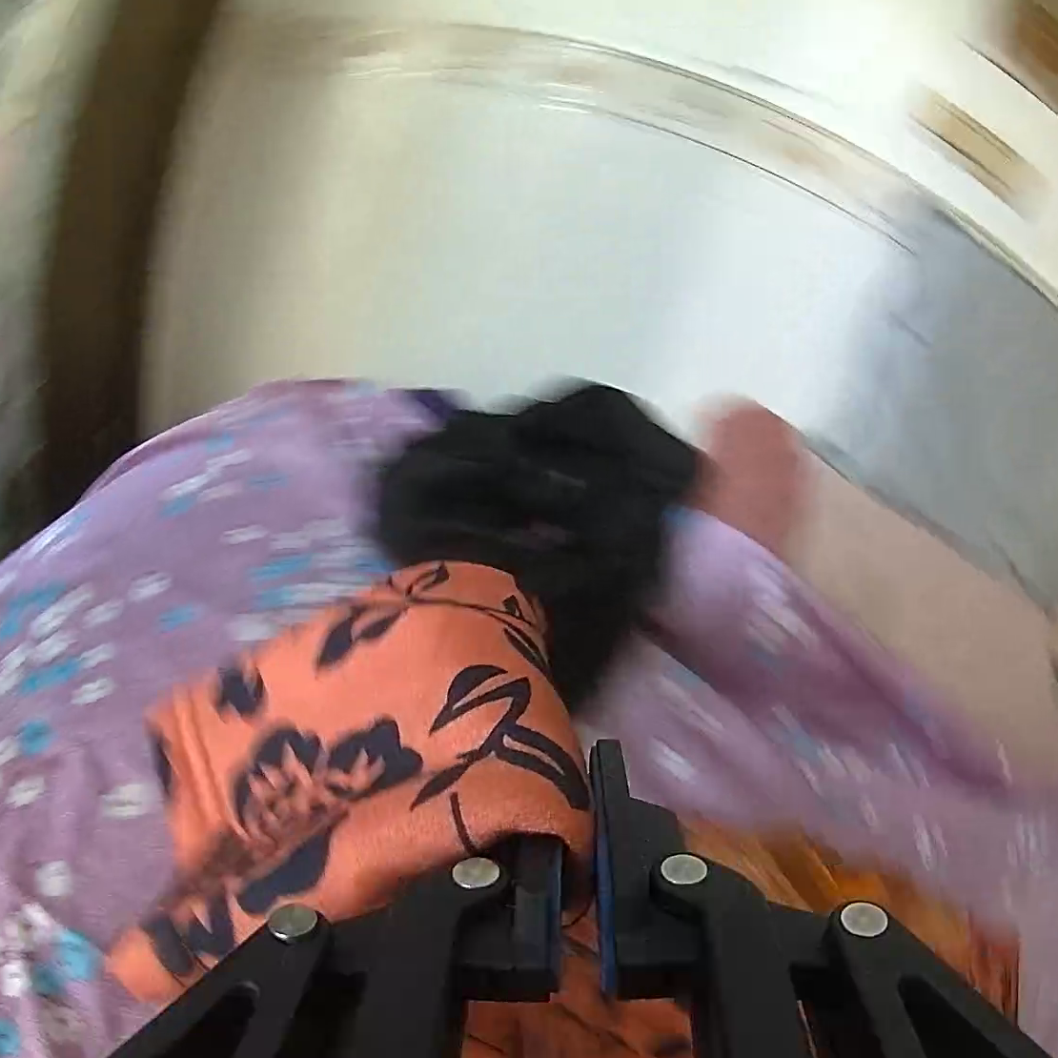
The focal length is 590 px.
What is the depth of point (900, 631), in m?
0.490
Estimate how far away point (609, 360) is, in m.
0.751
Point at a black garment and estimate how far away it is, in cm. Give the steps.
Location: (556, 495)
Edges: (446, 423), (651, 595)
Size in pixels = sqrt((651 - 446)^2 + (595 - 423)^2) = 268 px
Real size: about 20.5 cm
Distance = focal length * real size / size in pixels = 590 * 20.5 / 268 = 45.1 cm
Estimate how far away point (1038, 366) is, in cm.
54.8
